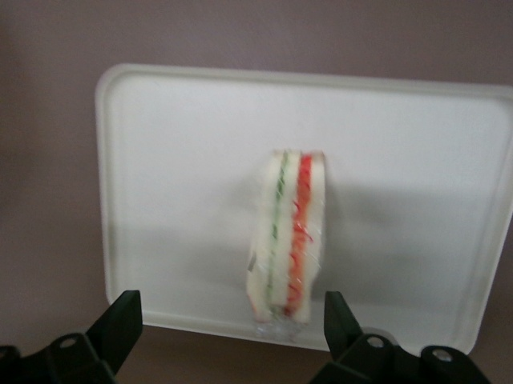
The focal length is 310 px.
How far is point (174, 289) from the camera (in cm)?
33.6
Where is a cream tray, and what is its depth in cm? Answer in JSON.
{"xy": [176, 160], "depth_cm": 30.2}
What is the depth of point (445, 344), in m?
0.313
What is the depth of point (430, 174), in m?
0.277
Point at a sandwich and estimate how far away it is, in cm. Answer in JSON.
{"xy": [288, 236], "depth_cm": 23.2}
